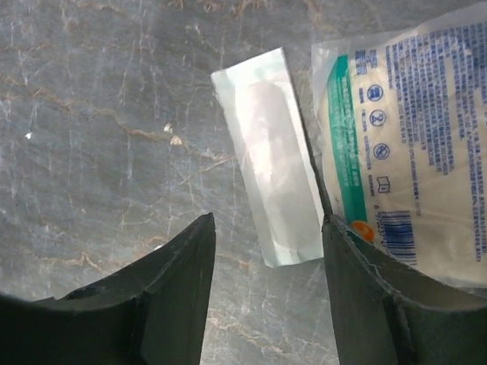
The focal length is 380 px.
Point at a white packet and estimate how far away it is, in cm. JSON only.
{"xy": [254, 90], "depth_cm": 15.9}
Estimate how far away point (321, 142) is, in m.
0.152
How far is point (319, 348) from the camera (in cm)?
17.1
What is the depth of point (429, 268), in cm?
12.9
